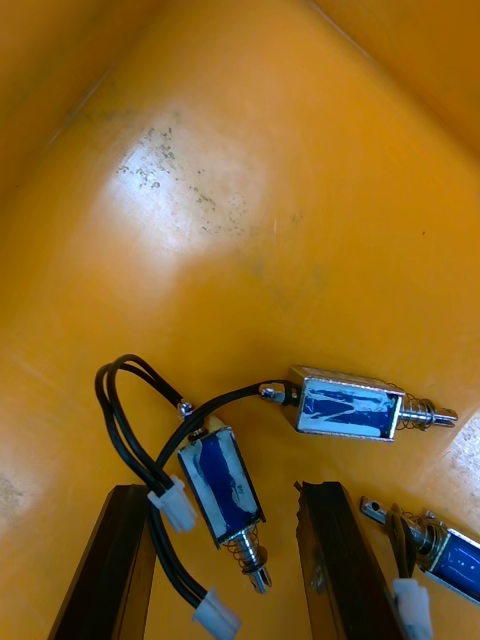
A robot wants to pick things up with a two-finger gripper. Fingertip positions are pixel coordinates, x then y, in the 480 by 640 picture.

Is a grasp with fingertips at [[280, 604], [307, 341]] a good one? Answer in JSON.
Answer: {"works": true}

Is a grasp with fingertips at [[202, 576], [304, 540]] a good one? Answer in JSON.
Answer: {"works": true}

